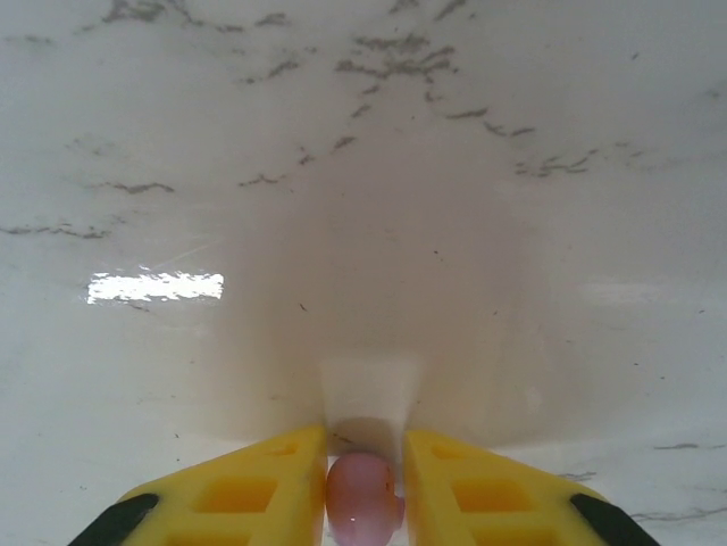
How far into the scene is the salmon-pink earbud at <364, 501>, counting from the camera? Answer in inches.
I'd estimate 3.5 in.

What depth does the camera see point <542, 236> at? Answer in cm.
That's 6.9 cm.

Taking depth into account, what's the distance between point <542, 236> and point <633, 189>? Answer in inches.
Roughly 0.6 in in a straight line.

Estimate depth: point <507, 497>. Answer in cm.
The camera is 6.9 cm from point <507, 497>.

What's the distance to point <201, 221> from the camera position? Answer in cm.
Around 6.8 cm.

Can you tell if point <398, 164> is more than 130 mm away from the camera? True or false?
false

